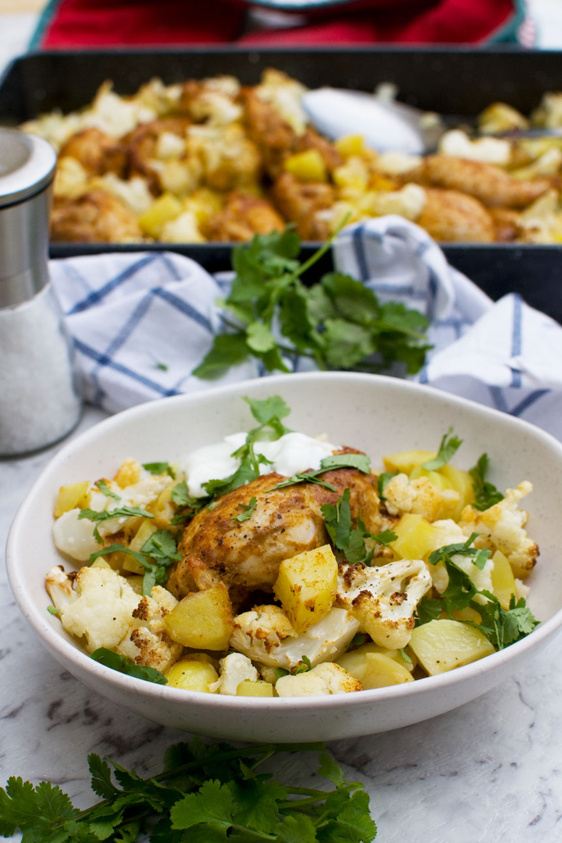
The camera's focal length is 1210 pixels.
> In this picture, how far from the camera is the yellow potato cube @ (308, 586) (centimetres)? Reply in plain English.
The camera is 43.4 centimetres from the yellow potato cube @ (308, 586).
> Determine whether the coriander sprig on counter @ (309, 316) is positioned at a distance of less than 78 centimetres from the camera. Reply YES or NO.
YES
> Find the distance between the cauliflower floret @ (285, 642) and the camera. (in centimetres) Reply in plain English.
Looks like 44.1 centimetres.
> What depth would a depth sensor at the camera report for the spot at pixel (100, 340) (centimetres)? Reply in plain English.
Somewhere near 62.4 centimetres.
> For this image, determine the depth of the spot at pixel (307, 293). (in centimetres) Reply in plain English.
60.9 centimetres.
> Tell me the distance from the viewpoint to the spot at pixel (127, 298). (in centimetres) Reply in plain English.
The camera is 61.8 centimetres from the spot at pixel (127, 298).
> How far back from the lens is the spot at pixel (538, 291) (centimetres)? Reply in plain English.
Estimated at 64.0 centimetres.
